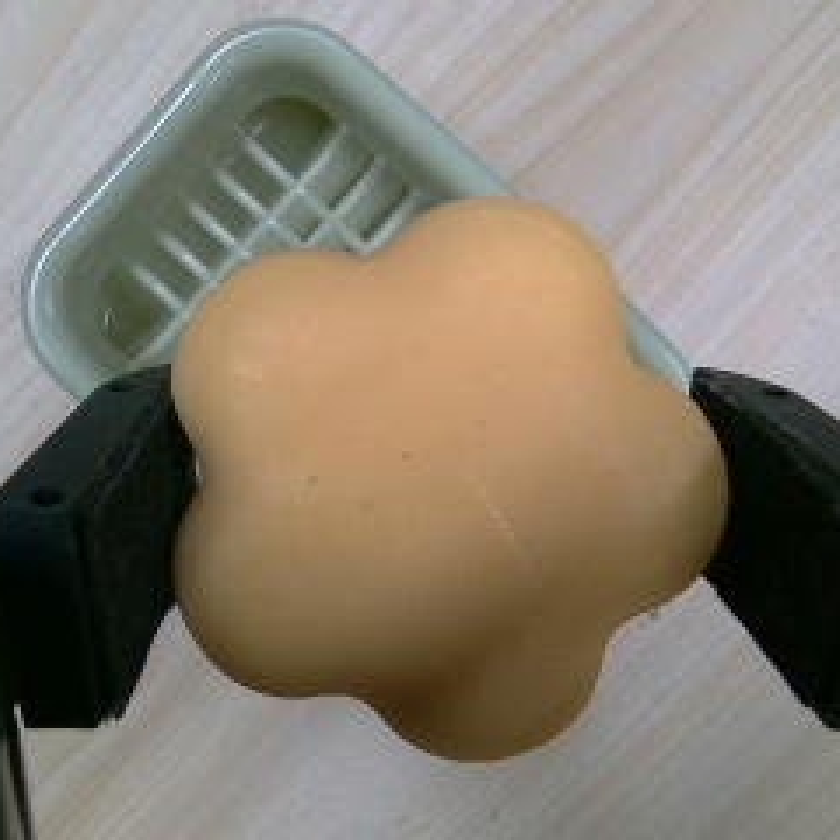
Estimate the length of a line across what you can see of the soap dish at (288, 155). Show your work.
Actual size: about 8.1 cm
Edges: (25, 284), (407, 95)
Size in pixels = sqrt((407 - 25)^2 + (284 - 95)^2) = 426 px
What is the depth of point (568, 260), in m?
0.085
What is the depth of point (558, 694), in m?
0.084
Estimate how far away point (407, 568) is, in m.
0.079
